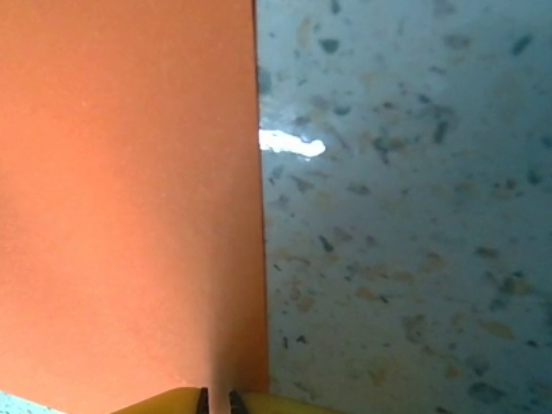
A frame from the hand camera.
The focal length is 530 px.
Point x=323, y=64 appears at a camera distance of 5.4 centimeters.
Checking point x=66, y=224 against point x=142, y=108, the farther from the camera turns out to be point x=66, y=224.
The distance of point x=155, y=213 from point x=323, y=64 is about 3.6 centimeters.
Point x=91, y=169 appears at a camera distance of 8.1 centimeters.
